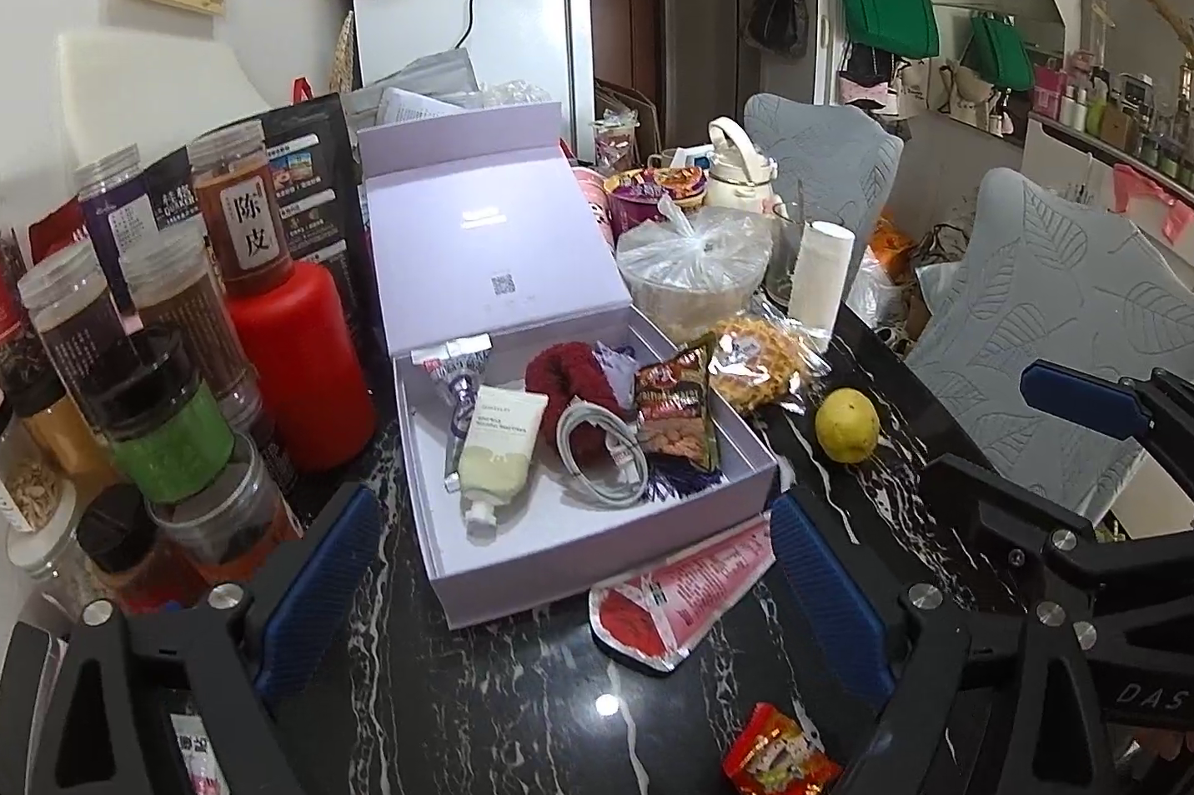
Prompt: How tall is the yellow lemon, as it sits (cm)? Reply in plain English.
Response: It's 5.2 cm tall.

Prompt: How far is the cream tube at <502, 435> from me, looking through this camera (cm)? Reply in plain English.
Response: It's 35.6 cm away.

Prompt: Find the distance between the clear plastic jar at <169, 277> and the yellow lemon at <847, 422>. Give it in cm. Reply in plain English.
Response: roughly 45.8 cm

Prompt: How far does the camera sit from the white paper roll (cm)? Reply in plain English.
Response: 44.3 cm, roughly.

